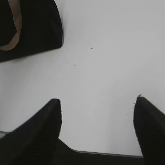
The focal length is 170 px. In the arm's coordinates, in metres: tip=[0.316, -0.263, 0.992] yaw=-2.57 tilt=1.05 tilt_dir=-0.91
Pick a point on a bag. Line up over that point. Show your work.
Bag: at (36, 31)
Going straight down, the gripper lands at: (114, 161)
Error right in the image ≈ -0.180 m
Error up in the image ≈ 0.310 m
Image right, in the arm's axes = (cos(yaw), sin(yaw)) = (cos(-2.57), sin(-2.57)) = (-0.841, -0.541)
Image up, in the arm's axes = (-sin(yaw), cos(yaw)) = (0.541, -0.841)
Move = error right · image right + error up · image up = -0.180 · (-0.841, -0.541) + 0.310 · (0.541, -0.841) = (0.319, -0.163) m
Target = tip + move = (0.316, -0.263) + (0.319, -0.163) = (0.635, -0.426) m
Length of the move = √(0.319² + (-0.163)²) = 0.358 m
Already lined up (within 0.02 m)? 0.358 ≥ 0.02, so no
